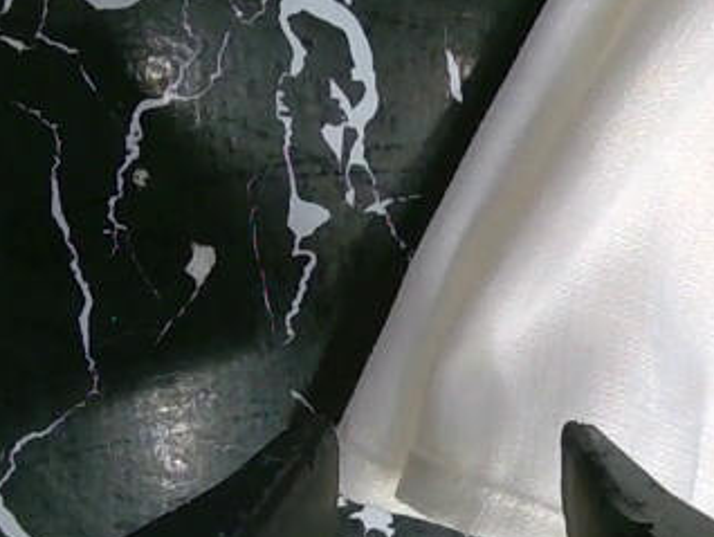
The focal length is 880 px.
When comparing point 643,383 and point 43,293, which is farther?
point 643,383

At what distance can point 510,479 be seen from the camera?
0.168 meters

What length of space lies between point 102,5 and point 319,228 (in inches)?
2.06

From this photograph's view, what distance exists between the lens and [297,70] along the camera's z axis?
0.520ft

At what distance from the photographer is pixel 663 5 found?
0.163 meters

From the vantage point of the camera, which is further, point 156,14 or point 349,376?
point 349,376

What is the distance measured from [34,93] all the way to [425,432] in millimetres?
88

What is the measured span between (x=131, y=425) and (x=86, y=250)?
0.034m

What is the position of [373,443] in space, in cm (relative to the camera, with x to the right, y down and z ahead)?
(0.3, 3.4, 16.7)

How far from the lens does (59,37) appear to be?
0.468 feet

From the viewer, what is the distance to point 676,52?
0.531 feet

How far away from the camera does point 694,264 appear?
18.4cm

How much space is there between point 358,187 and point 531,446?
0.061 meters

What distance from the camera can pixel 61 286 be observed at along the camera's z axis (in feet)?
0.503

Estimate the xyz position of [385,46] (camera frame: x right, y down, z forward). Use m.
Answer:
(0.006, -0.040, 0.163)

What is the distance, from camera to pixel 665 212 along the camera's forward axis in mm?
175

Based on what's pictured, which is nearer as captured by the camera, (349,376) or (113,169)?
(113,169)

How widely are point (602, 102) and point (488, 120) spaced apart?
0.075 feet

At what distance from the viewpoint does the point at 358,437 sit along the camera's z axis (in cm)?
16.8

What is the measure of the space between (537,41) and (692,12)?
3.0 centimetres

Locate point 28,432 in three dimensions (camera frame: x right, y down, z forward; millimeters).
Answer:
(-56, 29, 158)
